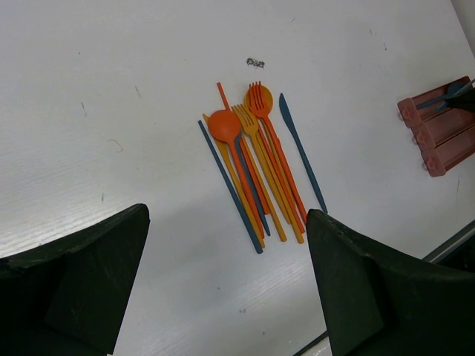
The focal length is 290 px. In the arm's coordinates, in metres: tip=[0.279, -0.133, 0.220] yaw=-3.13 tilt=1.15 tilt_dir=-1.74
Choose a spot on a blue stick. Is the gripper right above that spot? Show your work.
Blue stick: pixel (240, 207)
Going straight down, the gripper lands at: (166, 233)
Gap right in the picture ≈ 0.089 m
Gap up in the picture ≈ 0.035 m
Picture right, in the arm's axes = (cos(yaw), sin(yaw)) = (cos(-3.13), sin(-3.13)) = (-1.000, -0.012)
Picture up, in the arm's axes = (-sin(yaw), cos(yaw)) = (0.012, -1.000)
Move = gap right × picture right + gap up × picture up = 0.089 × (-1.000, -0.012) + 0.035 × (0.012, -1.000) = (-0.089, -0.036) m
Goal = tip + move = (0.279, -0.133) + (-0.089, -0.036) = (0.190, -0.169) m
Distance to move = √((-0.089)² + (-0.036)²) = 0.096 m
Lined up (within 0.02 m)? 0.096 ≥ 0.02, so no
